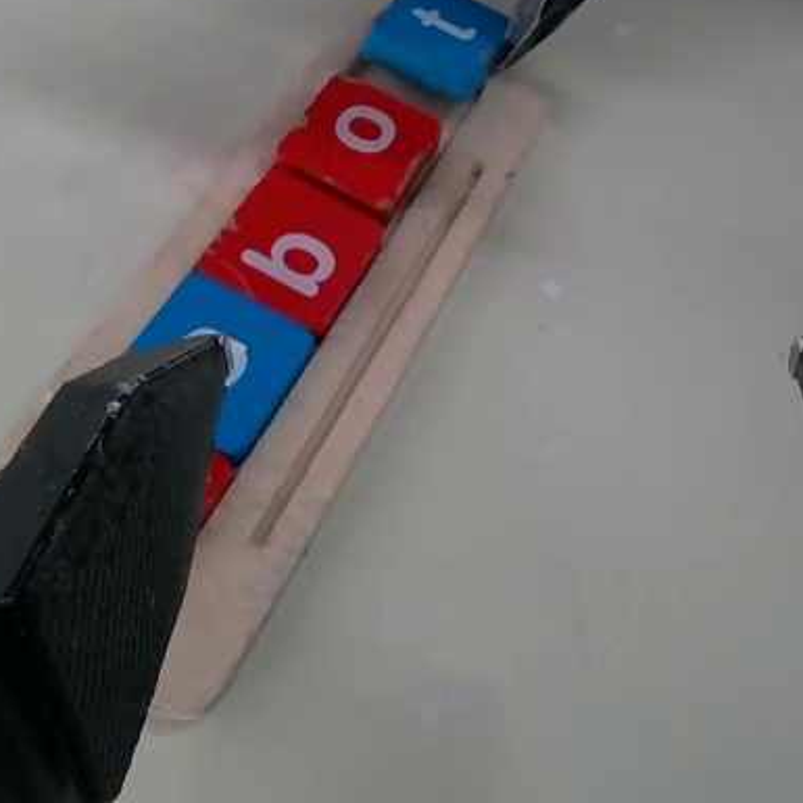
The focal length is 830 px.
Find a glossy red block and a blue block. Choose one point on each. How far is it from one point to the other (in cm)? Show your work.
Glossy red block: pixel (366, 144), depth ≈ 19.9 cm
Blue block: pixel (434, 36), depth ≈ 21.5 cm
Gap across the image ≈ 3.6 cm
Depth gap = 21.5 − 19.9 = 1.6 cm
Distance = √(gap across the image² + depth gap²) = √(3.6² + 1.6²) = 3.9 cm
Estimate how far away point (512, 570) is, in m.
0.17
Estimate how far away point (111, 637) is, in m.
0.07
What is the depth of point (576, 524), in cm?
17.2
